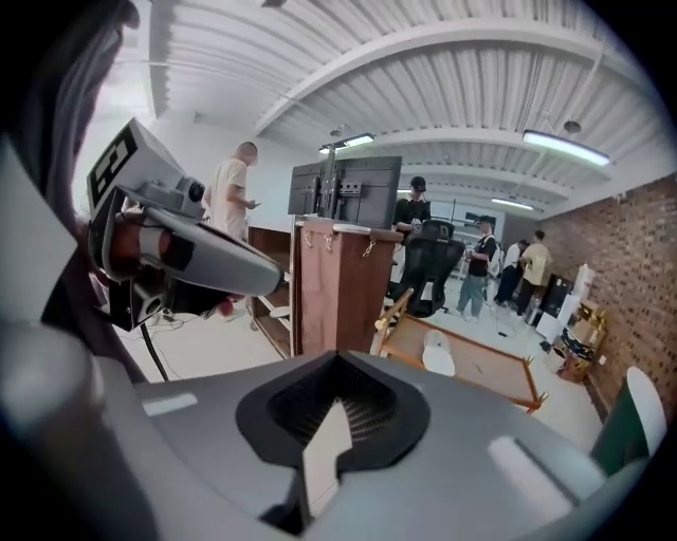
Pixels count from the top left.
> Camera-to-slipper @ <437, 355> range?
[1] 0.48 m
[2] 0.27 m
[1]
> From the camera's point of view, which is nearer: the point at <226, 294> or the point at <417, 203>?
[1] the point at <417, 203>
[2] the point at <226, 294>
[2]
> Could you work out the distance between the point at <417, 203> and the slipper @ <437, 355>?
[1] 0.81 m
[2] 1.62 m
[2]
